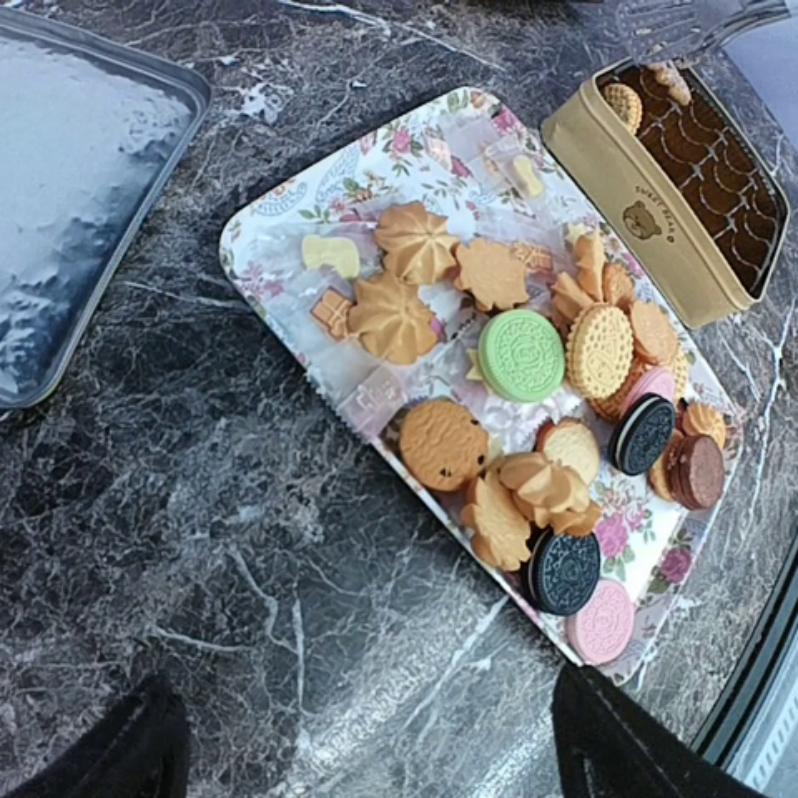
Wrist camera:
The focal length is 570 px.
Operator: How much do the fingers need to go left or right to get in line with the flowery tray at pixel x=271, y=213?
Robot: 4.3 cm left, approximately.
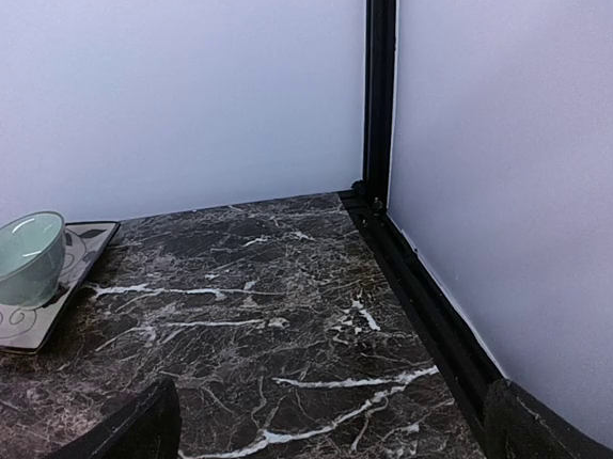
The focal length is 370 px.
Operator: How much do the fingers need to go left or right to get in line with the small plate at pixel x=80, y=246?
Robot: 29.2 cm left, approximately.
